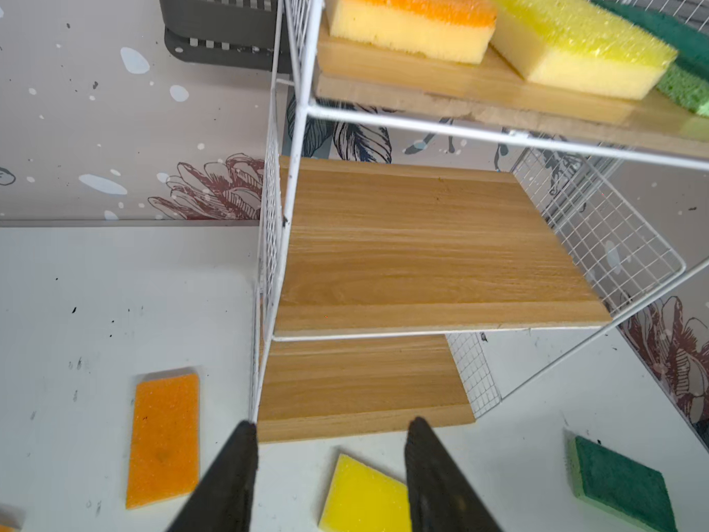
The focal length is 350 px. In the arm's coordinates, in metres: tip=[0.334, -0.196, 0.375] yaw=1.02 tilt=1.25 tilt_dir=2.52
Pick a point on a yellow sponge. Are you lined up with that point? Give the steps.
Yellow sponge: at (368, 511)
Going straight down, the gripper lands: below the picture
Gap right in the picture ≈ 0.117 m
Gap up in the picture ≈ 0.032 m
Picture right, in the arm's axes = (cos(yaw), sin(yaw)) = (cos(1.02), sin(1.02)) = (0.523, 0.852)
Picture up, in the arm's axes = (-sin(yaw), cos(yaw)) = (-0.852, 0.523)
Move = gap right × picture right + gap up × picture up = 0.117 × (0.523, 0.852) + 0.032 × (-0.852, 0.523) = (0.034, 0.116) m
New position = tip + move = (0.334, -0.196) + (0.034, 0.116) = (0.368, -0.080) m
Distance to move = √(0.034² + 0.116²) = 0.121 m
Lined up (within 0.02 m)? 0.121 ≥ 0.02, so no
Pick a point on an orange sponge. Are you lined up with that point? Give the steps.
Orange sponge: at (165, 411)
Going straight down, the gripper lands: below the picture
Gap right in the picture ≈ -0.116 m
Gap up in the picture ≈ 0.116 m
Picture right, in the arm's axes = (cos(yaw), sin(yaw)) = (cos(1.02), sin(1.02)) = (0.523, 0.852)
Picture up, in the arm's axes = (-sin(yaw), cos(yaw)) = (-0.852, 0.523)
Move = gap right × picture right + gap up × picture up = -0.116 × (0.523, 0.852) + 0.116 × (-0.852, 0.523) = (-0.160, -0.038) m
New position = tip + move = (0.334, -0.196) + (-0.160, -0.038) = (0.174, -0.234) m
Distance to move = √((-0.160)² + (-0.038)²) = 0.164 m
Lined up (within 0.02 m)? 0.164 ≥ 0.02, so no
